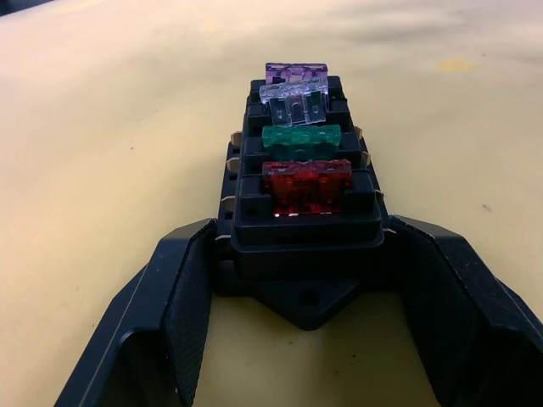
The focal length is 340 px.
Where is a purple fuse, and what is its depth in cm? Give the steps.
Location: (280, 72)
Endpoints: (265, 73), (327, 73)
Apparent size = 327 - 265 = 62 px
Real size: about 2.1 cm
Depth = focal length * real size / apparent size = 340 * 2.1 / 62 = 11.5 cm
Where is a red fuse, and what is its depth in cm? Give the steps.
Location: (302, 188)
Endpoints: (264, 189), (349, 186)
Apparent size = sqrt((349 - 264)^2 + (189 - 186)^2) = 85 px
Real size: about 2.1 cm
Depth = focal length * real size / apparent size = 340 * 2.1 / 85 = 8.4 cm
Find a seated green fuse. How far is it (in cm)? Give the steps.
Location: (299, 143)
Endpoints: (264, 144), (339, 142)
Apparent size = sqrt((339 - 264)^2 + (144 - 142)^2) = 75 px
Real size: about 2.1 cm
Depth = focal length * real size / apparent size = 340 * 2.1 / 75 = 9.5 cm
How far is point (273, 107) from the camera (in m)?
0.107
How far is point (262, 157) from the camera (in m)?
0.096
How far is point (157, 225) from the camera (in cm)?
11.8
